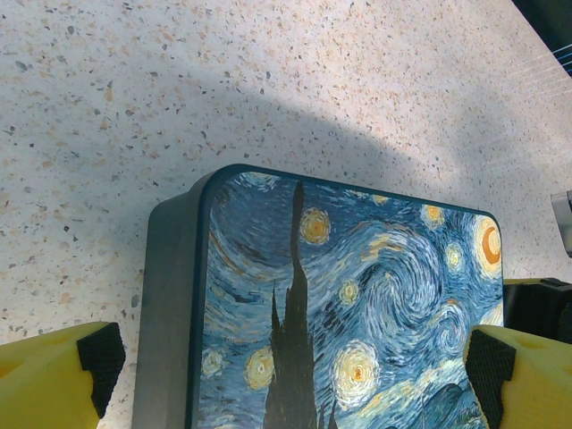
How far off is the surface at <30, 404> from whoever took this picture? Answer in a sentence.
That's 2.5in.
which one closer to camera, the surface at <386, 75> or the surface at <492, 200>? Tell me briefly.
The surface at <386, 75>, I think.
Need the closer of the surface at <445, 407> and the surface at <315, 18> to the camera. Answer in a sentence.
It's the surface at <445, 407>.
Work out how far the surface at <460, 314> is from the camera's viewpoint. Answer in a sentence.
It's about 6.4in away.
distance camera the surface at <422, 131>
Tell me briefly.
Depth: 11.3in.
